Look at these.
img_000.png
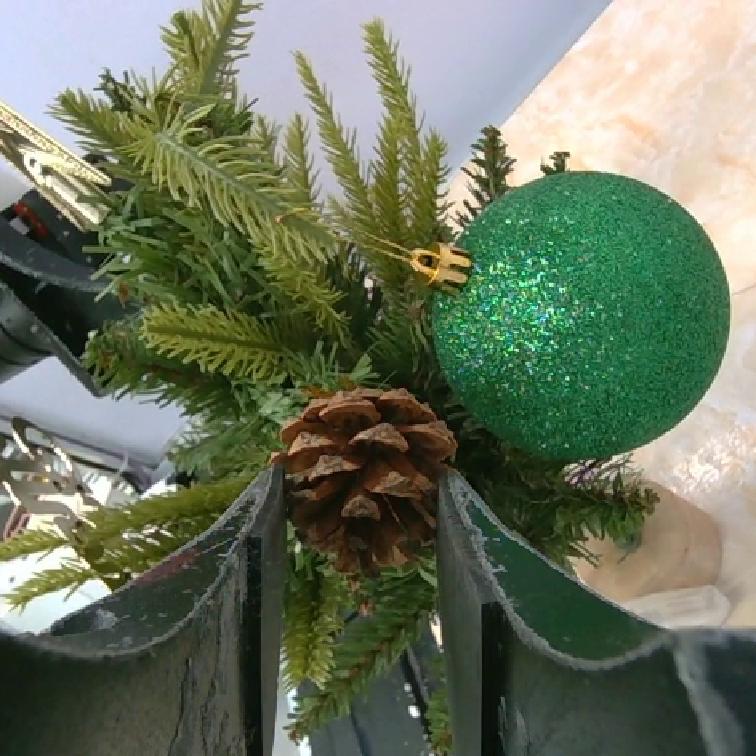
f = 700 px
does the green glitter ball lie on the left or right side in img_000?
right
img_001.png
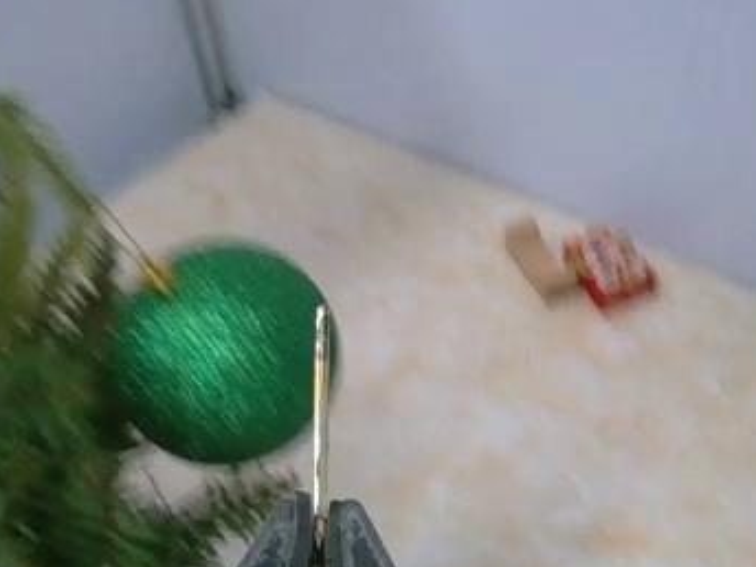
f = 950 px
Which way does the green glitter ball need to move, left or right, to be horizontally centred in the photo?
right
